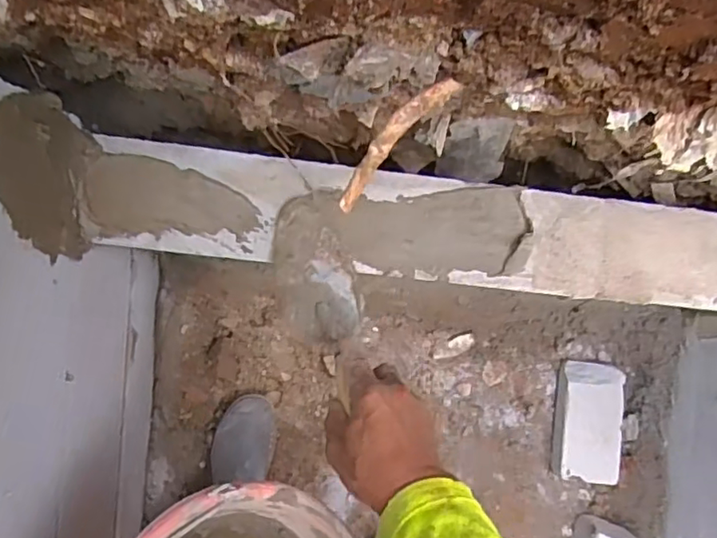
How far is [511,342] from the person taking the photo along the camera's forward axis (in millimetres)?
1078

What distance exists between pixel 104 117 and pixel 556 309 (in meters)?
0.773

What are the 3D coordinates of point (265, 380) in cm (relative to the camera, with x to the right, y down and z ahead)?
(-15.4, 18.4, 100.3)

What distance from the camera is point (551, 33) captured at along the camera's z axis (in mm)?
344

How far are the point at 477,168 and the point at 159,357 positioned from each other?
55.6cm

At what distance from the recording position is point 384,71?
0.361 meters

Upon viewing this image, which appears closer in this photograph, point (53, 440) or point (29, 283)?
point (29, 283)

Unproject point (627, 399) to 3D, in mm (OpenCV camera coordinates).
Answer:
(480, 233, 1081)

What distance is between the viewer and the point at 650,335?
1.054 m

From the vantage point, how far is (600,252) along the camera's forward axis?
609 mm

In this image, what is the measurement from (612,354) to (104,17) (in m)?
0.984

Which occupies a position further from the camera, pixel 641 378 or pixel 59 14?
pixel 641 378

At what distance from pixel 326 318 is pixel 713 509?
74.7cm

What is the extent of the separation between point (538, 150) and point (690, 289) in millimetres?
283

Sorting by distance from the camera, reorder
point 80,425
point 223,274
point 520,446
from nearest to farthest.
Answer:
1. point 80,425
2. point 223,274
3. point 520,446

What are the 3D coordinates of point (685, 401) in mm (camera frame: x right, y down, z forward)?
(539, 219, 1000)

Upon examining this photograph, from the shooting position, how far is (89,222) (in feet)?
1.826

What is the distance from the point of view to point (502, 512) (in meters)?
1.068

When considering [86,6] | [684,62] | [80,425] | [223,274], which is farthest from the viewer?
[223,274]

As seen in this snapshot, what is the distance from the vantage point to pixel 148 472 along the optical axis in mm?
929

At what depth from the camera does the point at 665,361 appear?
1049 millimetres

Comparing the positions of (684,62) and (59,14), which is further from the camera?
(59,14)

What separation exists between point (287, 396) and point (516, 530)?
0.473 meters
